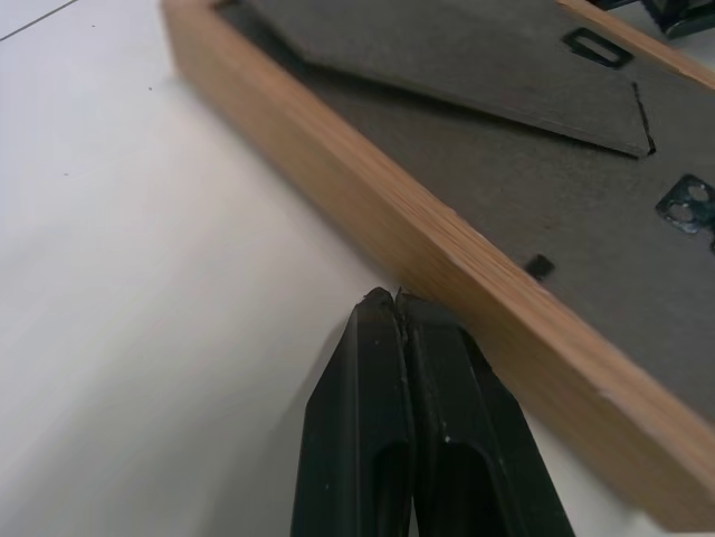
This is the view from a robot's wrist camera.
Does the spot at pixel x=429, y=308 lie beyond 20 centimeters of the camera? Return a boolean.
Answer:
False
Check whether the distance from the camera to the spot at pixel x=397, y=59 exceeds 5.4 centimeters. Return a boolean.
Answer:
True
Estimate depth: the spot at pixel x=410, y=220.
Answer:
8.5 centimeters
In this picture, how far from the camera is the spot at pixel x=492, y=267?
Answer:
8.1 centimeters
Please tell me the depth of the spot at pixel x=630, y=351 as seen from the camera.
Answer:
8.6 centimeters
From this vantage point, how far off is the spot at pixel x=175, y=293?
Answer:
9.9 centimeters
